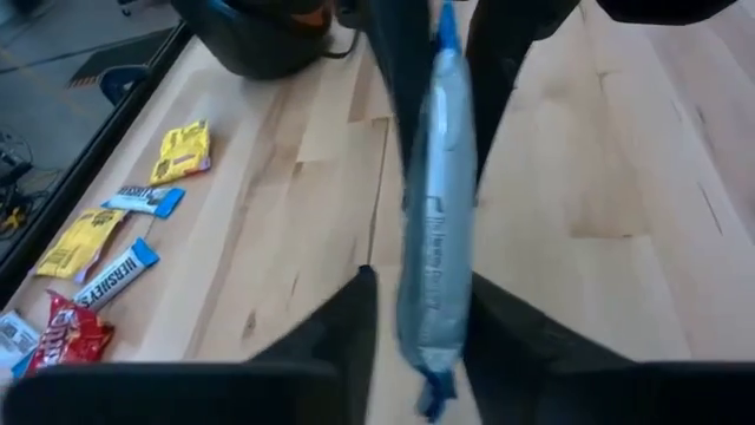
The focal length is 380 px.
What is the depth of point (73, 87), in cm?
285.5
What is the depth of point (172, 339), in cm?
28.0
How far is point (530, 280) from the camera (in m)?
0.230
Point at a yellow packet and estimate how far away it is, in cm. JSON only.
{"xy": [66, 261], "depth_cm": 35.1}
